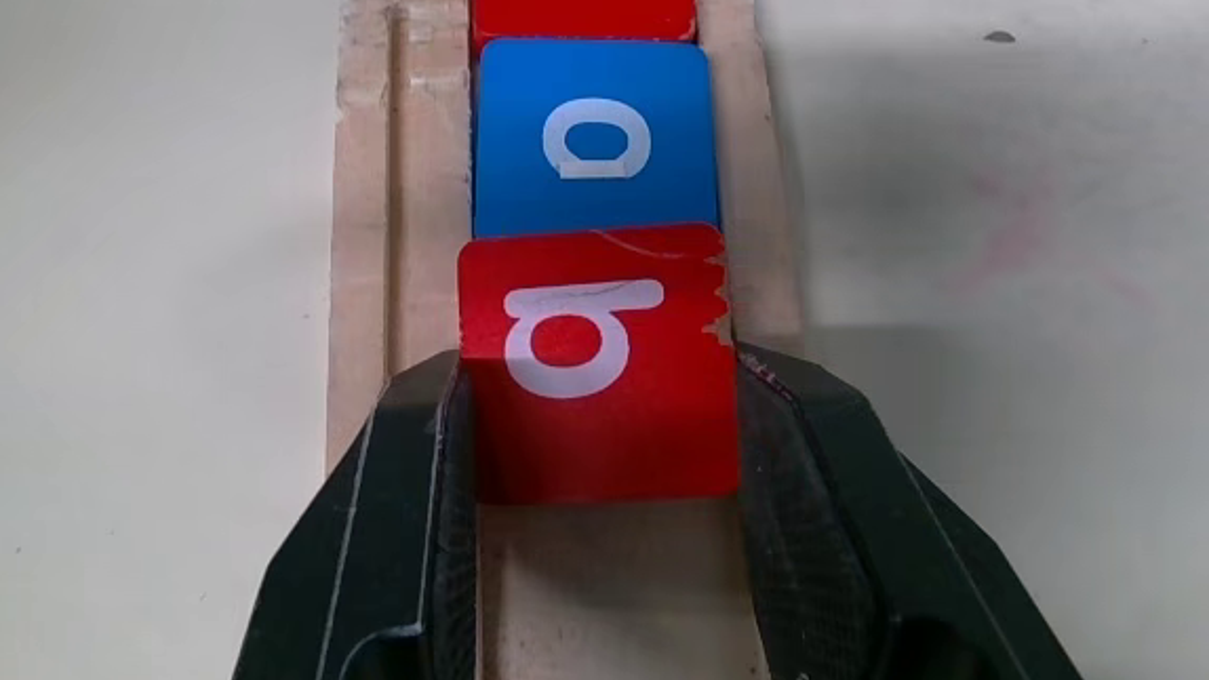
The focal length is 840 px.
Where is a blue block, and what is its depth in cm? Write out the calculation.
Position in the image: (592, 127)
Edge pixels: (479, 138), (712, 138)
Span in pixels = 712 − 479 = 233 px
Real span ≈ 3.1 cm
Distance from the camera = focal length × real span ÷ span in pixels = 840 × 3.1 ÷ 233 = 11.2 cm
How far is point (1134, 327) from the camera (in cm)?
11.1
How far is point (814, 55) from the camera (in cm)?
12.4
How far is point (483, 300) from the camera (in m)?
0.096
